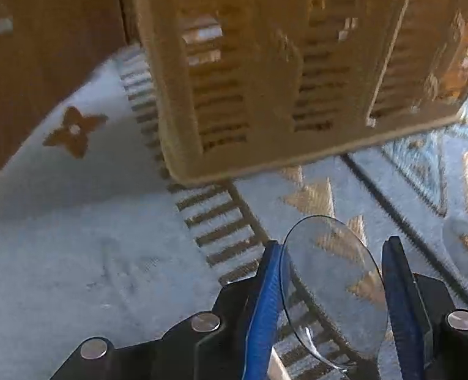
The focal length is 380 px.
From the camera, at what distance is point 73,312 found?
15.4 centimetres

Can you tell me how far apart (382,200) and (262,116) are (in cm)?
7.4

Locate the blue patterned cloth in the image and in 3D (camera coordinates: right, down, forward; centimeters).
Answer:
(60, 274), at (-8.5, 4.0, 16.4)

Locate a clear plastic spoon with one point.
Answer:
(329,293)

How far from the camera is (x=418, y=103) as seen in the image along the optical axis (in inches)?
6.97

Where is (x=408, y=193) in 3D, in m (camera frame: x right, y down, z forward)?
(0.088, 0.003, 0.177)

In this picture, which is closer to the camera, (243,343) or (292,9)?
(243,343)

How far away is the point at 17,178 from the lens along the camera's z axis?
0.19 metres

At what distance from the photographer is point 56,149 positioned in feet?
0.67

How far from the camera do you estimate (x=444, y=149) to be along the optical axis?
7.51 inches

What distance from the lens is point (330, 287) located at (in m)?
0.15

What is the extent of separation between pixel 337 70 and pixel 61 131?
163 mm

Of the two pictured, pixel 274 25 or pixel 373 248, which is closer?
pixel 274 25

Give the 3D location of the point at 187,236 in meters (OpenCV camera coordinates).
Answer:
(-0.022, 0.021, 0.172)

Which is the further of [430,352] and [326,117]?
[326,117]

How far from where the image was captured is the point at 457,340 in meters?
0.07

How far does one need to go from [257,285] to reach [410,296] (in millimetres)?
39

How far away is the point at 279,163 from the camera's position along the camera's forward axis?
187 millimetres

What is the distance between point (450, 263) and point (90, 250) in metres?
0.17
